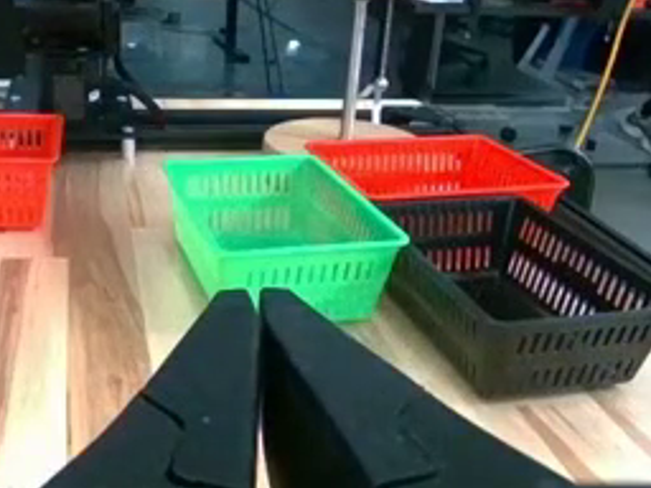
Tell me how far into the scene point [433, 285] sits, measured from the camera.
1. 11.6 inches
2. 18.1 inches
2.

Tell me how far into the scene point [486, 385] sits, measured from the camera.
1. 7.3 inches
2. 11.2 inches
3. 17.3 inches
3.

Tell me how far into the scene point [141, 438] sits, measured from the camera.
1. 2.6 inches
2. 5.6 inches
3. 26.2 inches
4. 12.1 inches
1.

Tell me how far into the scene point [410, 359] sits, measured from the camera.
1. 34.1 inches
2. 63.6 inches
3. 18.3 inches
3.

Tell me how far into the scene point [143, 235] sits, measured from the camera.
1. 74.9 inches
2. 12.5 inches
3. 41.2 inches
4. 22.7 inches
4.

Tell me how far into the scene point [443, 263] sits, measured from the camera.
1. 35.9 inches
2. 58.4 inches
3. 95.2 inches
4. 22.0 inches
4.

